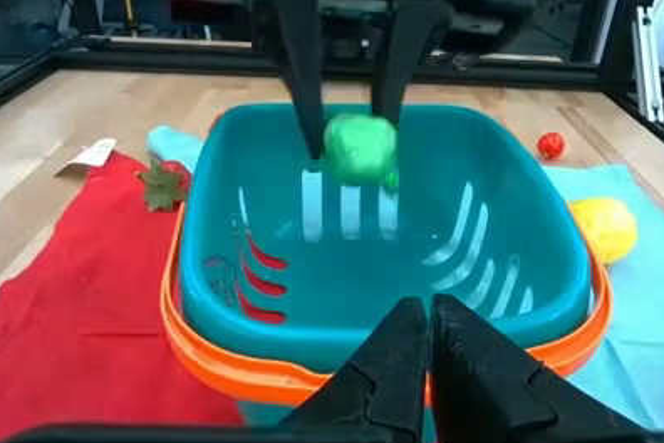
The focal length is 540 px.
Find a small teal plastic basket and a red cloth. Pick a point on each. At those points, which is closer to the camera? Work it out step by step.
Small teal plastic basket: at (307, 252), depth ≈ 35.9 cm
Red cloth: at (64, 359), depth ≈ 26.6 cm
Depths: 26.6 < 35.9
Closer to the camera: red cloth
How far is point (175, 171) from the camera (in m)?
0.401
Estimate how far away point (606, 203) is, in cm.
36.2
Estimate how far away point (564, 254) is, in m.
0.219
